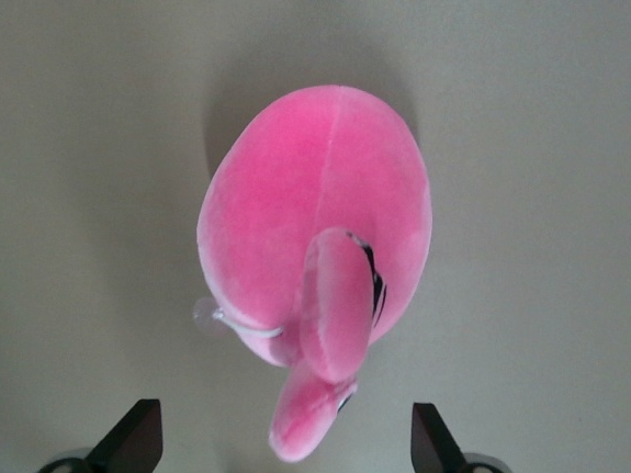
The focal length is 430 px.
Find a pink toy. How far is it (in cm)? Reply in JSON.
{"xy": [316, 218], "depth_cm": 20.0}
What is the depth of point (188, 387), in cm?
45.3
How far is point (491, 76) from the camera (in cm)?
26.8
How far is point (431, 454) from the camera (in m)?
0.124
